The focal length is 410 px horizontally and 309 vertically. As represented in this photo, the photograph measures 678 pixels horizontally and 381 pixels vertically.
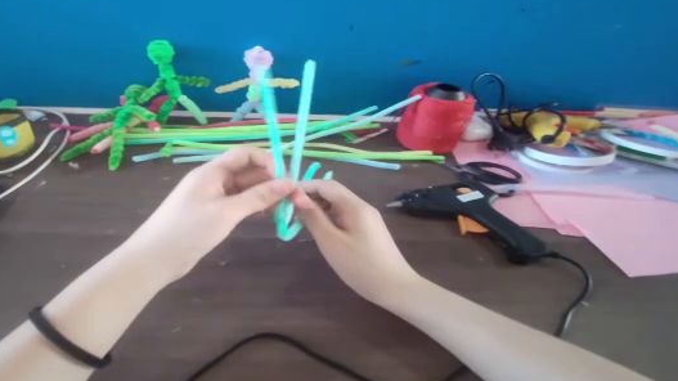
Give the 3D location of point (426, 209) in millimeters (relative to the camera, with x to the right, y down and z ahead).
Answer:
(77, 20, 403)

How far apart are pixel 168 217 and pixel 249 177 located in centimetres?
6.5

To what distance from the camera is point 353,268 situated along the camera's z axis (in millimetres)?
305

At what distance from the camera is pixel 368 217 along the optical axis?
0.315 meters

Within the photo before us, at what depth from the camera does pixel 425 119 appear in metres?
0.450

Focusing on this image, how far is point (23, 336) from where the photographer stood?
0.195m

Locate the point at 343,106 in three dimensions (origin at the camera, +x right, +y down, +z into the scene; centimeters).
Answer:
(2.0, -41.4, 150.6)

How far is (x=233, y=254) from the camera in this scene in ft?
1.131

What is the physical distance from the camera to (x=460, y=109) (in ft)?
1.446

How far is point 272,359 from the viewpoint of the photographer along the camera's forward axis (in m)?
0.290

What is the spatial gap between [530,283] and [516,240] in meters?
0.041

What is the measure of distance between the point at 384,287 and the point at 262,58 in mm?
301

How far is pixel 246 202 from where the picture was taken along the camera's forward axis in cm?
25.1

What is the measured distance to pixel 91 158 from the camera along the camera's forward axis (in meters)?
0.397

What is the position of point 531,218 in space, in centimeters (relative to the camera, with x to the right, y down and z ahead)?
(17.1, 2.8, 42.6)
